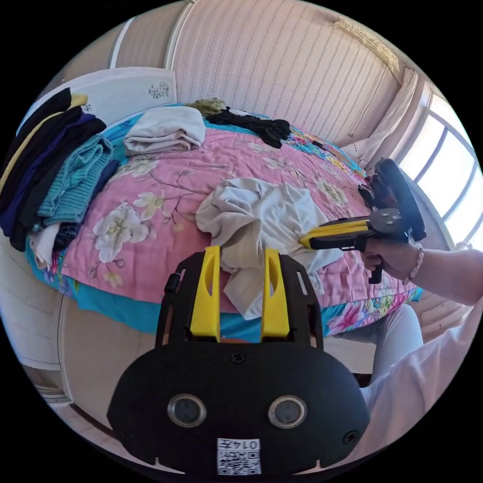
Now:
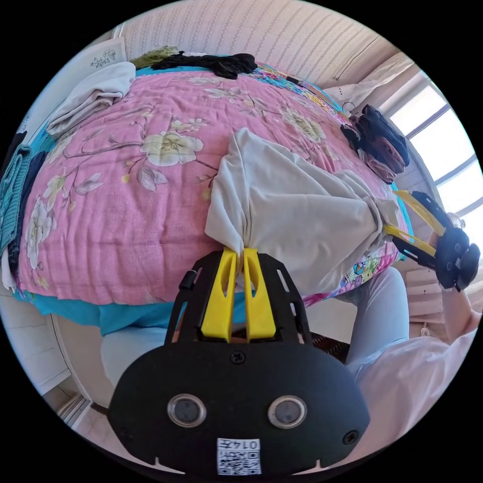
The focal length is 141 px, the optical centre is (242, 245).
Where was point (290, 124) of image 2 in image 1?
[322, 192]
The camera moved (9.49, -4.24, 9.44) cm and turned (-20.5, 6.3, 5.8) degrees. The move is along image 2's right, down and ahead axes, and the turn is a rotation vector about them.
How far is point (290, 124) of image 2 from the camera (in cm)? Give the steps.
Same point in image 1: (322, 192)
Lens distortion: too large to triangulate
Depth by eye ≈ 29.6 cm
